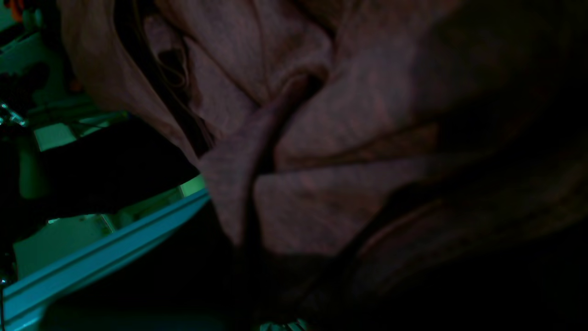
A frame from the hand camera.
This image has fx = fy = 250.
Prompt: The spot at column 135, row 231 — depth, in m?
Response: 0.265 m

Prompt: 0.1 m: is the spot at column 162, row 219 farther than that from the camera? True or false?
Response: True

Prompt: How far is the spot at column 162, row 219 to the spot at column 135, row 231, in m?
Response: 0.028 m

